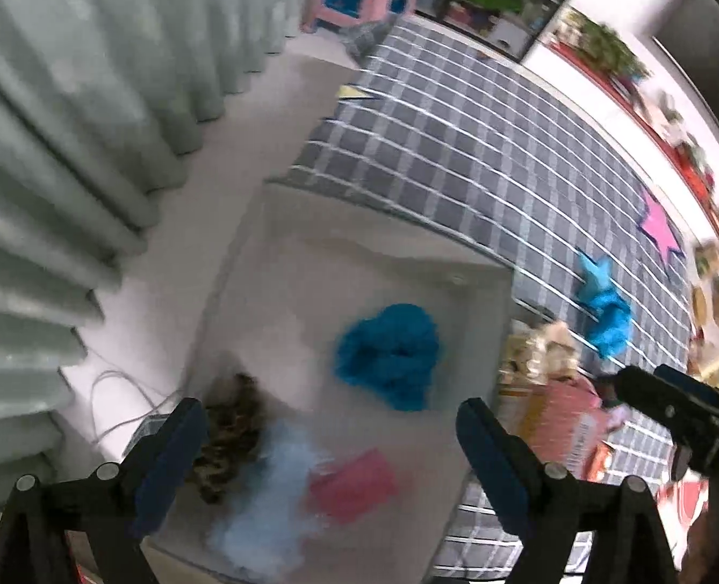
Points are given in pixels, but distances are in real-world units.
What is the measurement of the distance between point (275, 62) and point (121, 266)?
930 mm

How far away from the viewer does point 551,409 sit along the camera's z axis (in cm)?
16.8

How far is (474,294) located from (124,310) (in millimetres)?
875

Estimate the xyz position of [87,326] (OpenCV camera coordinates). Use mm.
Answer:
(-744, 84, 676)

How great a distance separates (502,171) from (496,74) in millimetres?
217

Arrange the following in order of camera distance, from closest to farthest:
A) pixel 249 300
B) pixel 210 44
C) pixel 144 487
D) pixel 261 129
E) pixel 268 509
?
pixel 144 487, pixel 268 509, pixel 249 300, pixel 210 44, pixel 261 129

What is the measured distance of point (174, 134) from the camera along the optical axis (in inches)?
29.31

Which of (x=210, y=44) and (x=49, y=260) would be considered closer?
(x=49, y=260)

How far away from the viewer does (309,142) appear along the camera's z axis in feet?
1.11

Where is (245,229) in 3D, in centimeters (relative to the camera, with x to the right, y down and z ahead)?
(-7.4, -4.2, 20.5)

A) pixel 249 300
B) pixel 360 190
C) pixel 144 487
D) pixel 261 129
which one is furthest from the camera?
pixel 261 129

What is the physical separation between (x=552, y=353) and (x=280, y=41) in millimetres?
1327

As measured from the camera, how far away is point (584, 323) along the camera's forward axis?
0.36 m

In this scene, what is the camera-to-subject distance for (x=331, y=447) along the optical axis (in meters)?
0.27

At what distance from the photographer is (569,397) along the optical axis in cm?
17.2

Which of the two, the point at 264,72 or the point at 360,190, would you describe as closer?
the point at 360,190

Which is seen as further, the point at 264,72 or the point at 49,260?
the point at 264,72

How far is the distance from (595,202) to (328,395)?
0.49m

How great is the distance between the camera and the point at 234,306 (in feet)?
0.78

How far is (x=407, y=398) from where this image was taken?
25.8 cm

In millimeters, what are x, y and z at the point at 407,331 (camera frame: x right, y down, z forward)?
(38, 31, 258)

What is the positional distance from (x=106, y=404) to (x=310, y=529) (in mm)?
839

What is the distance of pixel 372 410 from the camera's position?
0.28 metres
